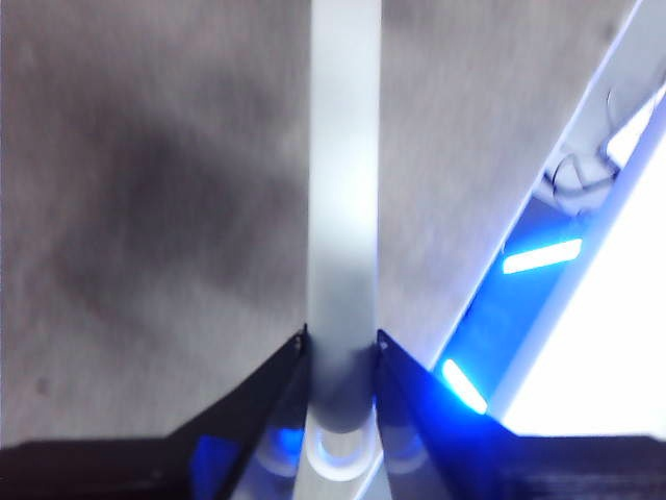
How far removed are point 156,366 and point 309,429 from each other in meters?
0.121

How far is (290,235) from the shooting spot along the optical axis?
223 mm

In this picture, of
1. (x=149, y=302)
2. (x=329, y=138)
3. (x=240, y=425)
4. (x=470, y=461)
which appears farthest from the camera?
(x=149, y=302)

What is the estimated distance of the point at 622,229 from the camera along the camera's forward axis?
236mm

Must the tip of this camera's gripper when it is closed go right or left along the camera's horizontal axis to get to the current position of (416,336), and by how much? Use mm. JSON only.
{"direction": "right", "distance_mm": 36}

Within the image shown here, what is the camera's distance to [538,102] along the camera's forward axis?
0.230 metres

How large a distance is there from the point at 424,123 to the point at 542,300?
10.9 cm

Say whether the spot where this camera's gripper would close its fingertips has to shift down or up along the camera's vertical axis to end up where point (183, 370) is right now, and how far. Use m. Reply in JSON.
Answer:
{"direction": "down", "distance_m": 0.028}

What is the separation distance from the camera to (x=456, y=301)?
225 mm

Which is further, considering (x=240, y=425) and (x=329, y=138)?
(x=329, y=138)

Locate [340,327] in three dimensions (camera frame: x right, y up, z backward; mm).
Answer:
(0, -19, -114)

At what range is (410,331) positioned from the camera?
224 mm

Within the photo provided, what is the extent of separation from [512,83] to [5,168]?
24.3 centimetres

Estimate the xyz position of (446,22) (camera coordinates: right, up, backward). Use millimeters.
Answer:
(51, 111, -230)

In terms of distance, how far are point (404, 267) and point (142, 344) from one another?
0.127 metres

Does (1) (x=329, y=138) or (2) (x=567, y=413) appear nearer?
(1) (x=329, y=138)

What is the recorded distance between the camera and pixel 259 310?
0.725ft

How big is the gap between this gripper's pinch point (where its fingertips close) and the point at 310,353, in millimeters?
17

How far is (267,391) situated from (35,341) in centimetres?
17.5

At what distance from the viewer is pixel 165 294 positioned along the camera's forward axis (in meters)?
0.220

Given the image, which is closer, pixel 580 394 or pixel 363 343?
pixel 363 343

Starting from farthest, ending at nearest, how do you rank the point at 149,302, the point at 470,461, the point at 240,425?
the point at 149,302
the point at 240,425
the point at 470,461

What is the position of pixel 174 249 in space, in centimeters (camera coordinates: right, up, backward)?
(-7.8, 0.1, -22.1)

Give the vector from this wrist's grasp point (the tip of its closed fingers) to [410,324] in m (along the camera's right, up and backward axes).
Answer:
(0.033, -0.008, -0.091)

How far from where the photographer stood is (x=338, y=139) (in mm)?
109

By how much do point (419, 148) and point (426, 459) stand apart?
6.72 inches

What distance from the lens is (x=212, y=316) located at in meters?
0.220
